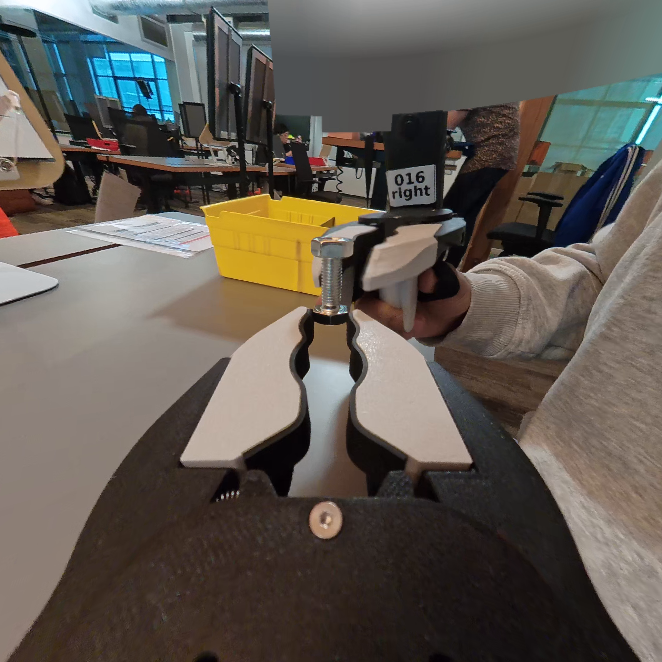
Taking the point at (496, 458) as the reference, the point at (13, 40) is farther away by four thousand four hundred twenty millimetres.
Taking the point at (193, 375) as the reference, the point at (334, 178) is farther away by four thousand forty millimetres.
Taking the point at (417, 421) as the reference, the point at (70, 381) is farther away by one hundred sixty-one millimetres.
Seen from the camera, the point at (416, 425) lies at a depth of seventy-two millimetres.
